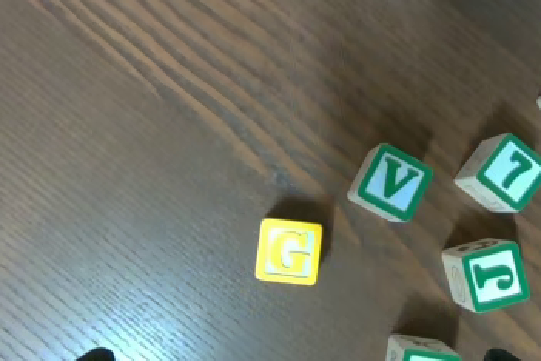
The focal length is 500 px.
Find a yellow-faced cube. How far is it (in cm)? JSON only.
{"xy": [287, 256], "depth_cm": 24.4}
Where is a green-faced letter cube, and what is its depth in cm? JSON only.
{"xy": [483, 263], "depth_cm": 24.9}
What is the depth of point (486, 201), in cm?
26.9
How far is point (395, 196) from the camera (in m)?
0.248
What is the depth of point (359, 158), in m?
0.278
